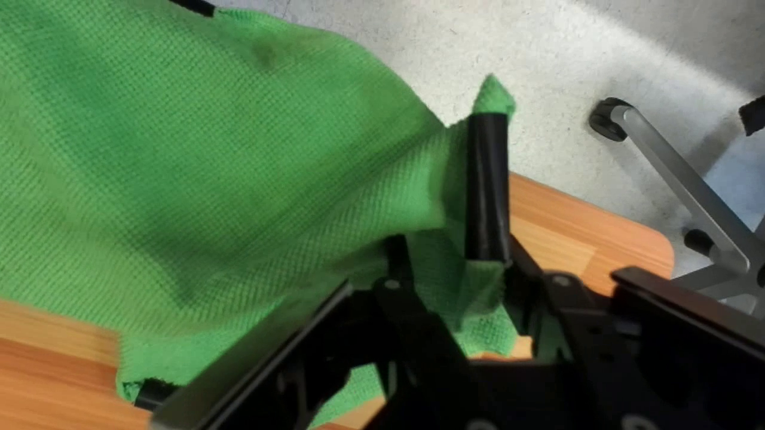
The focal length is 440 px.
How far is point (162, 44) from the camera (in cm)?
14.7
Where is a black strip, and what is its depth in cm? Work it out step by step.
Pixel: (487, 185)
Endpoints: (487, 111), (487, 261)
Span in pixels = 261 − 111 = 150 px
Physical span ≈ 4.6 cm
Distance = focal length × physical span / span in pixels = 440 × 4.6 / 150 = 13.5 cm
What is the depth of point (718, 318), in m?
0.11
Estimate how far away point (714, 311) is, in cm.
11.2
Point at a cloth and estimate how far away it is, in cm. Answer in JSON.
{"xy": [210, 167], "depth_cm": 15.7}
